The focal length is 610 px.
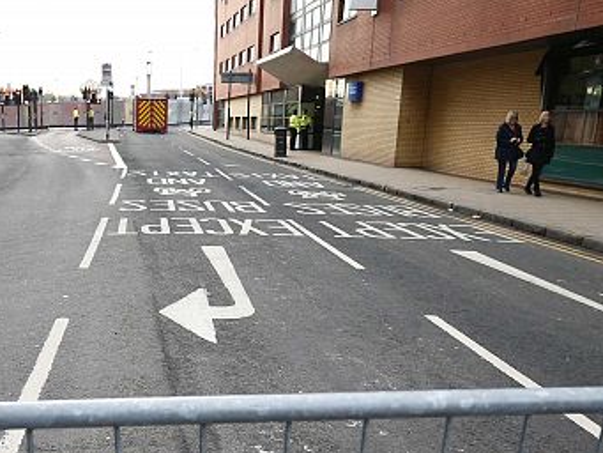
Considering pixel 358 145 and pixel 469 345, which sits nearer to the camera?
pixel 469 345

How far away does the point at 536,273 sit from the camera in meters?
9.01

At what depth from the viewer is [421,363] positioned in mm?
5287

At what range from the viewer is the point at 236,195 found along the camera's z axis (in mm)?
15588

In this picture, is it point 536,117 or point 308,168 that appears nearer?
point 536,117

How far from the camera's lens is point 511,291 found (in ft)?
26.0

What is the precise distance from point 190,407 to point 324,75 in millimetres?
32017

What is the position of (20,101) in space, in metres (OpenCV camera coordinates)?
(-26.66, -12.01, 55.03)

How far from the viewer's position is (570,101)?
18255 millimetres

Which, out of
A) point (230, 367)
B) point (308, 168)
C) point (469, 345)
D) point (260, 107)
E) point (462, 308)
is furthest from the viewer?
point (260, 107)

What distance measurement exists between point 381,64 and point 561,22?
30.0ft

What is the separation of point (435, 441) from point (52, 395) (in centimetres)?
254

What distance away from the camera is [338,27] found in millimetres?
28571

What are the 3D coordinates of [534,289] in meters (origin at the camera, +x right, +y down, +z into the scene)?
(2.62, 0.78, 8.12)

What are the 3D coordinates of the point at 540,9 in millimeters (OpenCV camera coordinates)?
(5245, -4967, 16655)

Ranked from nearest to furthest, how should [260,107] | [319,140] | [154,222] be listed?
[154,222]
[319,140]
[260,107]

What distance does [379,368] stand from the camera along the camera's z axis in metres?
5.07

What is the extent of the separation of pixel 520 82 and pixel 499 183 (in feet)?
13.4

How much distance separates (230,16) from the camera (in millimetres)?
56045

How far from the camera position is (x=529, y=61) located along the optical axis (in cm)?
1978

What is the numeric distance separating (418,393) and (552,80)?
59.9 ft

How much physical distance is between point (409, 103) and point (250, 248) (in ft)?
53.4
